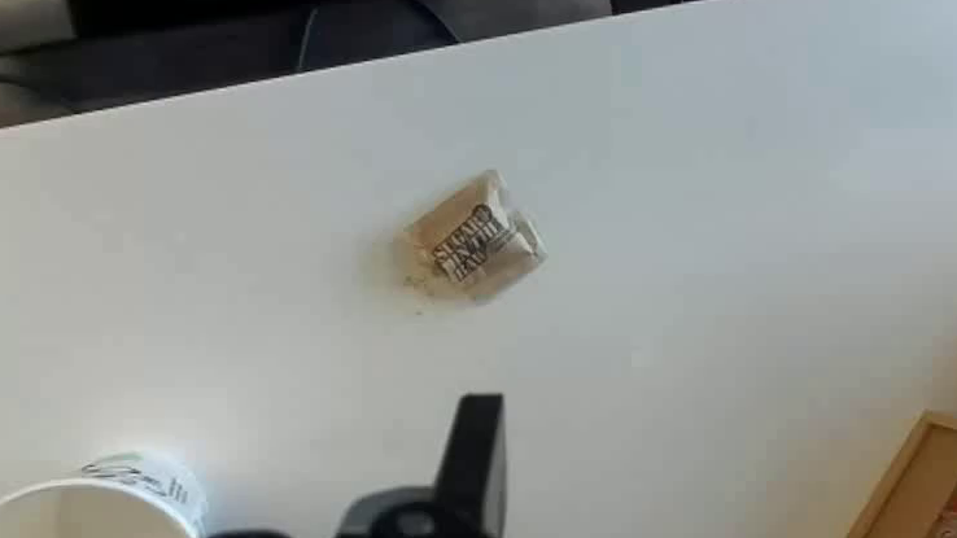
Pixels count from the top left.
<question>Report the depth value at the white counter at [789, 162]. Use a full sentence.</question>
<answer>In camera coordinates, the white counter has a depth of 19.4 in.</answer>
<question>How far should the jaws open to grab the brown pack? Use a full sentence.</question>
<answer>To grasp the brown pack, the gripper must open about 2.4 in.</answer>
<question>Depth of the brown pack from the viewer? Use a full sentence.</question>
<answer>The distance from the camera to the brown pack is 17.6 in.</answer>
